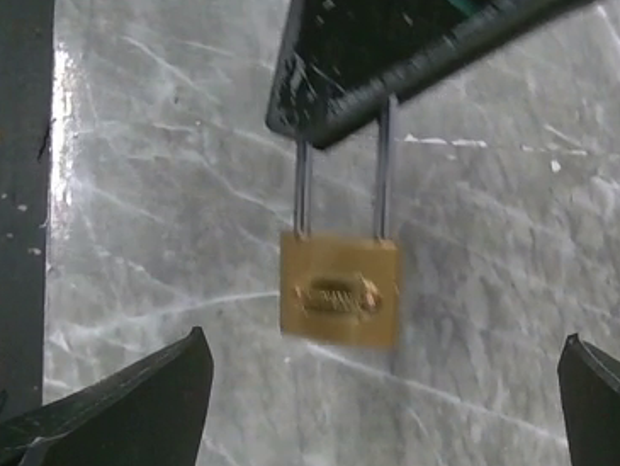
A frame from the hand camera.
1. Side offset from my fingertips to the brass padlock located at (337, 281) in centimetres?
Left 1.1 cm.
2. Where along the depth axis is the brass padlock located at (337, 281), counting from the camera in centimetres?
Approx. 15.7 cm.
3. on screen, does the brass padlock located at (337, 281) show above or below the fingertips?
Above.
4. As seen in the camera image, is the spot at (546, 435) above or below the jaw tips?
Below.
